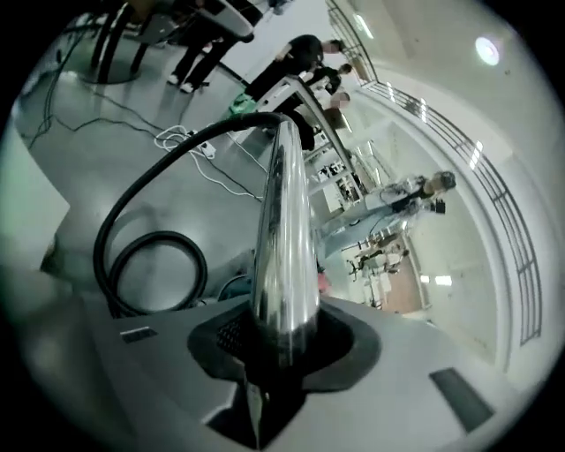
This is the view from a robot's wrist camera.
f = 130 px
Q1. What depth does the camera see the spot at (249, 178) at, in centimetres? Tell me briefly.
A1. Depth: 103 centimeters.

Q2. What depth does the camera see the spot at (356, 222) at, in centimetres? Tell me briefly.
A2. Depth: 121 centimeters.

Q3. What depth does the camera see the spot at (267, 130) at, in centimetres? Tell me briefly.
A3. Depth: 172 centimeters.

